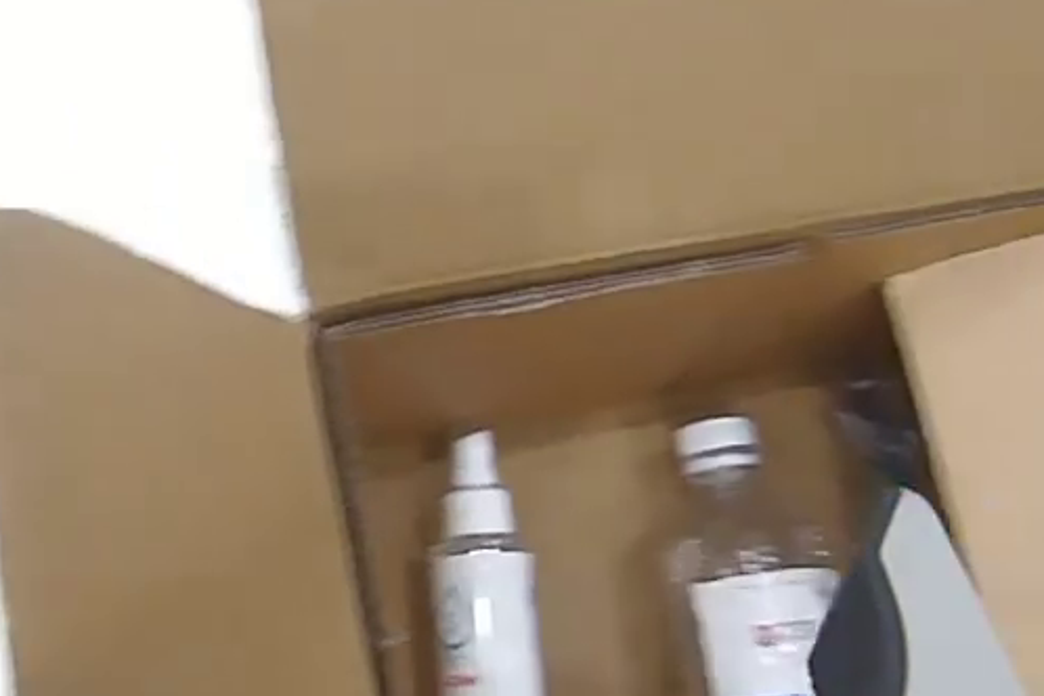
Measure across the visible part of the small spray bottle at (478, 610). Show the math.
Real span ≈ 3.8 cm
Edge pixels: (434, 614), (534, 607)
Span in pixels = √((534 − 434)² + (614 − 607)²) = 100 px
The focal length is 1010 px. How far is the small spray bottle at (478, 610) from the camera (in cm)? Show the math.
Distance from the camera = focal length × real span ÷ span in pixels = 1010 × 3.8 ÷ 100 = 38.4 cm
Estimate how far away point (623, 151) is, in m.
0.24
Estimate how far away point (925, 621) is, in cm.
9.9
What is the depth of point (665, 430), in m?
0.42
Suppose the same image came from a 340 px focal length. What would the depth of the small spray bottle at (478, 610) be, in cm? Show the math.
Distance from the camera = focal length × real span ÷ span in pixels = 340 × 3.8 ÷ 100 = 12.9 cm
